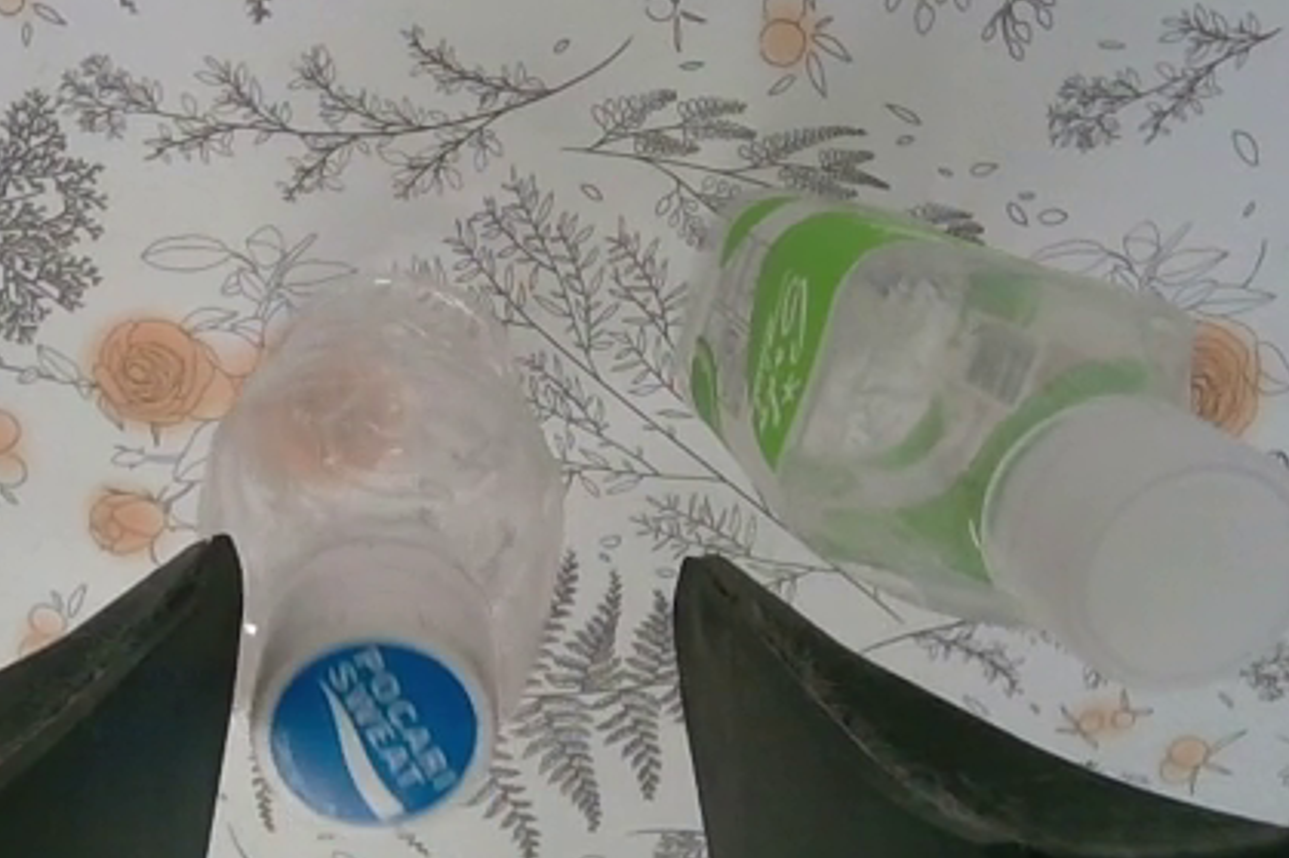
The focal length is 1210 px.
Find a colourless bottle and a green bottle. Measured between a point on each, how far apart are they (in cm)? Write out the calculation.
Colourless bottle: pixel (389, 453), depth ≈ 29.6 cm
Green bottle: pixel (896, 376), depth ≈ 18.0 cm
Offset across the image ≈ 8.5 cm
Depth offset = 29.6 - 18.0 = 11.6 cm
Straight-line distance = √(offset across the image² + depth offset²) = √(8.5² + 11.6²) = 14.4 cm
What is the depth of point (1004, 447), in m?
0.155
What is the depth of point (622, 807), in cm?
33.1
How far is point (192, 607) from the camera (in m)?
0.122
